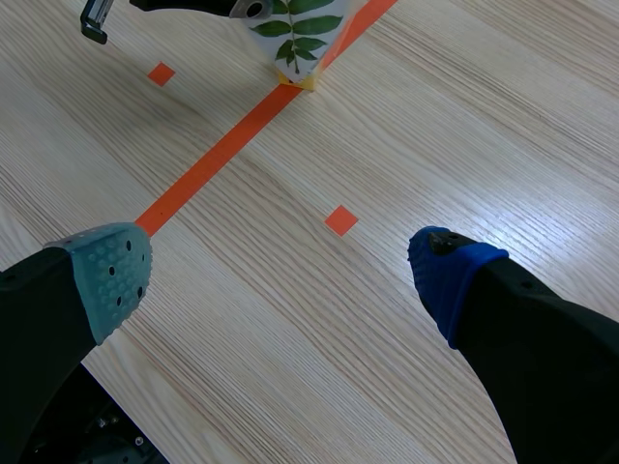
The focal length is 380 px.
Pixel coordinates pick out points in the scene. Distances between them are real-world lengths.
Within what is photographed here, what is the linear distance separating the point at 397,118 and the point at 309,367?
22.0cm

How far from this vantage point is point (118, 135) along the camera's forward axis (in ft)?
1.080

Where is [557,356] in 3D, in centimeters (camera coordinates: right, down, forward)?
(4.4, 2.3, 6.8)

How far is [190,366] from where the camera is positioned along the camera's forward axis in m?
0.273

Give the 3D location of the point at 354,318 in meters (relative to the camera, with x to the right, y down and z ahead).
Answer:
(0.029, 0.066, 0.282)

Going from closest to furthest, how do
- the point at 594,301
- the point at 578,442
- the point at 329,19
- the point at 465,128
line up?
the point at 578,442, the point at 329,19, the point at 594,301, the point at 465,128

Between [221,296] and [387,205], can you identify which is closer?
[221,296]

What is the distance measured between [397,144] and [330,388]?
0.203 metres

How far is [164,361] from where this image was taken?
0.274 meters

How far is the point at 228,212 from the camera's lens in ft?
1.008

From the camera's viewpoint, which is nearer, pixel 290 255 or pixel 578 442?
pixel 578 442

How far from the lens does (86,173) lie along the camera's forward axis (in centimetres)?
31.9

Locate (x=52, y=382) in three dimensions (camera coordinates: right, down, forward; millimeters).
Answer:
(-59, 34, 84)

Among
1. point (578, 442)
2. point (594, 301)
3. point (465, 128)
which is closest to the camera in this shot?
point (578, 442)

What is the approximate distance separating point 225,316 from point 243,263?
0.042m

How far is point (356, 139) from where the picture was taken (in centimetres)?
32.6

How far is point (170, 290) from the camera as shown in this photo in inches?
11.38

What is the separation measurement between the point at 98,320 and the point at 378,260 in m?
0.224

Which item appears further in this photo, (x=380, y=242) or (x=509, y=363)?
(x=380, y=242)

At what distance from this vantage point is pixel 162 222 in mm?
305

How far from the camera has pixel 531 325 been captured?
0.074 meters

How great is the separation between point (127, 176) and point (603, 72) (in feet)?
1.428

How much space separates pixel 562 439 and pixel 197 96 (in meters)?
0.350
